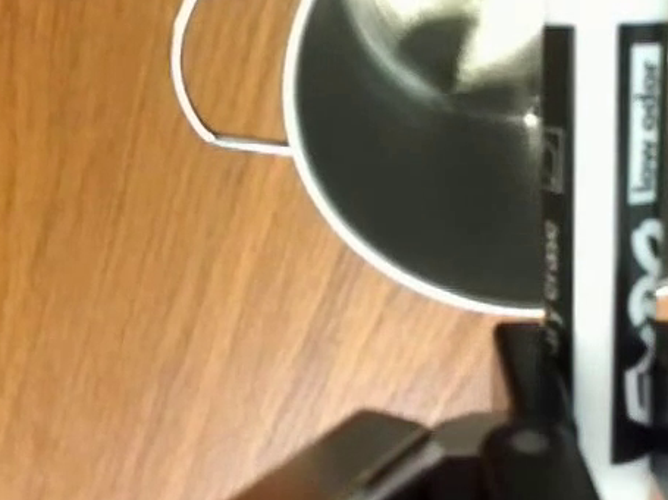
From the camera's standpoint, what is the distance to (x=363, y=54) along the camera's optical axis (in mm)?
239

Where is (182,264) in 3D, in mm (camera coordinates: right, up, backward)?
(-43, -4, -311)

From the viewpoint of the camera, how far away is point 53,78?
27.7cm

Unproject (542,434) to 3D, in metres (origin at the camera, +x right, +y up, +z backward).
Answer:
(0.025, -0.022, -0.126)

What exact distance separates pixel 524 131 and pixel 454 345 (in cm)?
8.5

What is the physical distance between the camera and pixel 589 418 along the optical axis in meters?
0.157

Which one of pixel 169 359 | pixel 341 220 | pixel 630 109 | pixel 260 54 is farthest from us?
pixel 169 359

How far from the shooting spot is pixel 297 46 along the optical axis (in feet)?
0.596

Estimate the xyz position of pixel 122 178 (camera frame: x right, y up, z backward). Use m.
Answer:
(-0.056, 0.019, -0.294)

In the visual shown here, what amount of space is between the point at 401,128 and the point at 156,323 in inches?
4.79

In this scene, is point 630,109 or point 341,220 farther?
point 341,220

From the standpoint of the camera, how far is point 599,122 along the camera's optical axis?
14.7 cm

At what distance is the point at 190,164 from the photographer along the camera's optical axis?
0.288 meters

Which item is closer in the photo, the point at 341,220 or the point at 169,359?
the point at 341,220

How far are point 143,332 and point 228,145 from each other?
7.9 centimetres

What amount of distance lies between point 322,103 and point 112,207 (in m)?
0.110

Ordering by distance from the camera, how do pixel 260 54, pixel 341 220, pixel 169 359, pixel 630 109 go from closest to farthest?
pixel 630 109
pixel 341 220
pixel 260 54
pixel 169 359

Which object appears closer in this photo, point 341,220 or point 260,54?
point 341,220

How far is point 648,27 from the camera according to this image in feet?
0.477

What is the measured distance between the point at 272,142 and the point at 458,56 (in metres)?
0.052

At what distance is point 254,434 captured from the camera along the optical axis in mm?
355

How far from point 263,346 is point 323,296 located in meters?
0.029

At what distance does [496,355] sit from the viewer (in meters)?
0.166
